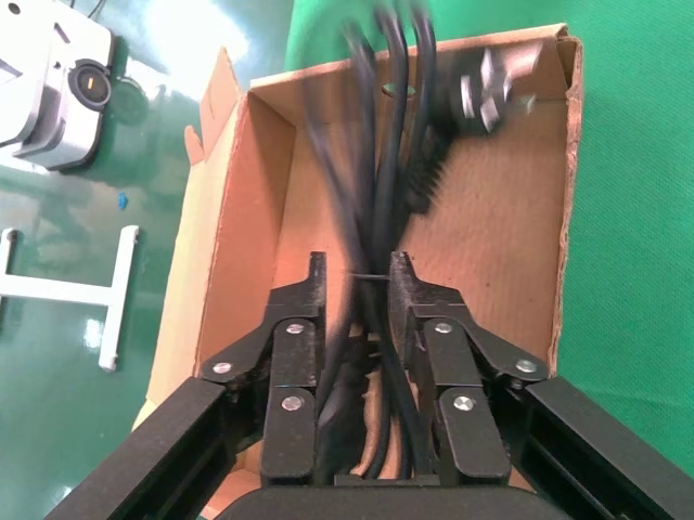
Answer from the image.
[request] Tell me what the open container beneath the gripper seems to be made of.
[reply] It seems to be made of brown cardboard.
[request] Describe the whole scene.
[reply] A black two-fingered gripper holds a bunch of black cables over an open cardboard box. The right side of the background is a green textured surface, while the left side shows a shiny green floor with a white metal frame and part of a white and grey machine. Parts of the cables are blurred.
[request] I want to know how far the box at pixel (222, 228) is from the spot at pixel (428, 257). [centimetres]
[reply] 12.4 cm.
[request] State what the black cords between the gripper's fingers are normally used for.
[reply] Carrying electrical power or signals.
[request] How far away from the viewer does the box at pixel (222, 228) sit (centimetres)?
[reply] 28.6 cm.
